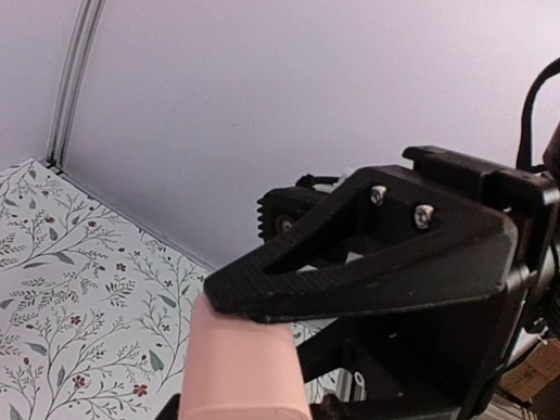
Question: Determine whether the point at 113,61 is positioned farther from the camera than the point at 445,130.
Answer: yes

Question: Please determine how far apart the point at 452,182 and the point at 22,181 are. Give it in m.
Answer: 0.684

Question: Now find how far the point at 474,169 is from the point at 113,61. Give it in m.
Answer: 0.648

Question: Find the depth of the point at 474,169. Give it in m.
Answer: 0.106

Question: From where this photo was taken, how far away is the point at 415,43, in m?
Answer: 0.471

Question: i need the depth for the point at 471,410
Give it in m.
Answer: 0.115

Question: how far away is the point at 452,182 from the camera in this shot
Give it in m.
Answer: 0.114

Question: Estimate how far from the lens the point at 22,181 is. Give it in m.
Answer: 0.555

